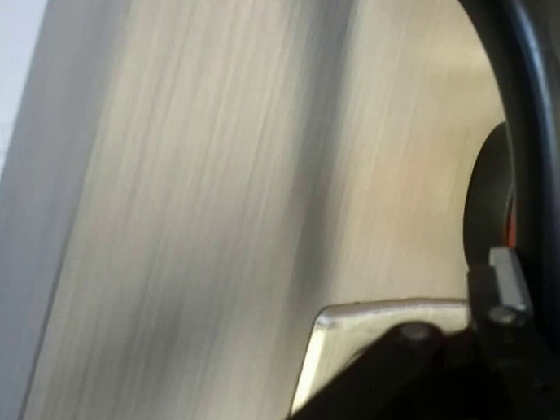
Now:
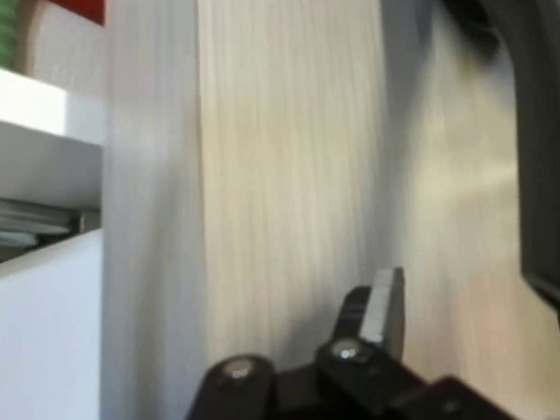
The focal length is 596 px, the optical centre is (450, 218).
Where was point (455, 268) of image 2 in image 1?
[378, 112]
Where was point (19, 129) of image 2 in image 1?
out of view
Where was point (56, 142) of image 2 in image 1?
out of view
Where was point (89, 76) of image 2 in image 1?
out of view
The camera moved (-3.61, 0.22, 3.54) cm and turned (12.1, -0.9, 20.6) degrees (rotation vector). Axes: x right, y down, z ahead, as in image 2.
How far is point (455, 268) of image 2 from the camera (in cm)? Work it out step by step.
Match in image 1: (378, 112)
Lens distortion: small
Corrected for the turn = (378, 112) rotated by (-12.1, 0.9, -20.6) degrees = (378, 266)
Shift in x = 378 - 455 = -77 px
Pixels from centre = 378 - 450 = -72 px
Depth = (focal length * move right - pixels from centre * move ahead) / shift = (596 * (-3.61) - (-72) * 3.54) / (-77) = (-2151.56 - (-254.88)) / (-77) = -1896.68 / (-77) = 24.6 cm
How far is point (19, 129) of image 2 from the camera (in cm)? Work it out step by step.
Match in image 1: out of view, so can't triangulate
Estimated depth ~ 17.8 cm
